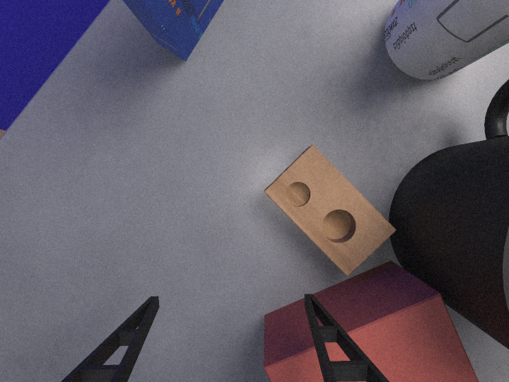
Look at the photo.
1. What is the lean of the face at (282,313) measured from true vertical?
~0 degrees.
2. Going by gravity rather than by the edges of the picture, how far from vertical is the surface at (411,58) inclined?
~0 degrees.
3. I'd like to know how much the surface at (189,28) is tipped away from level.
~90 degrees.
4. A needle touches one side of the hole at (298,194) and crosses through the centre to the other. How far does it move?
~1.4 cm.
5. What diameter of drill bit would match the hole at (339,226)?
~1.9 cm.
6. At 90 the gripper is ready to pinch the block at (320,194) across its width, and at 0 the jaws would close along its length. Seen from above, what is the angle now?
~46 degrees.
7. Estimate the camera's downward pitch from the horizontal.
~87 degrees.
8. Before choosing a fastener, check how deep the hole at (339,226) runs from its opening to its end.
~1.3 cm.
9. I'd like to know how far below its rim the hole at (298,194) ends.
~0.5 cm.
